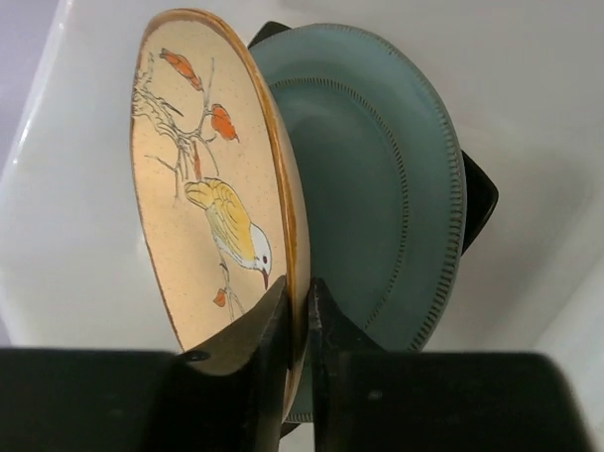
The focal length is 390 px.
Relative to my fingers, the teal plate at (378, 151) is on my right.
Looking down the gripper's axis, the fingertips are behind the teal plate by three inches.
